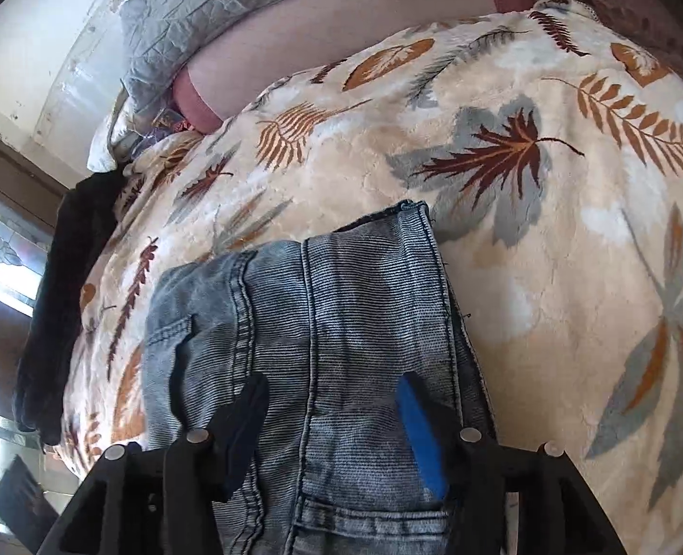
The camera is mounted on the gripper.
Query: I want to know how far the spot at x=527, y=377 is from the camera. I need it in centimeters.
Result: About 10.9 cm.
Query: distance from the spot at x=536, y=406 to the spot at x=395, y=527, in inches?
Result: About 3.1 in.
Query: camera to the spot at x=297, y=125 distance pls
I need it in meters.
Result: About 0.307 m.
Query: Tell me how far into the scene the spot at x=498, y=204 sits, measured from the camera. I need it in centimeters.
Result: About 15.8 cm.
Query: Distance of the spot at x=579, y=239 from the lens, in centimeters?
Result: About 12.2 cm.
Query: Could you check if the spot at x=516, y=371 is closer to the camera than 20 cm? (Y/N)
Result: Y.
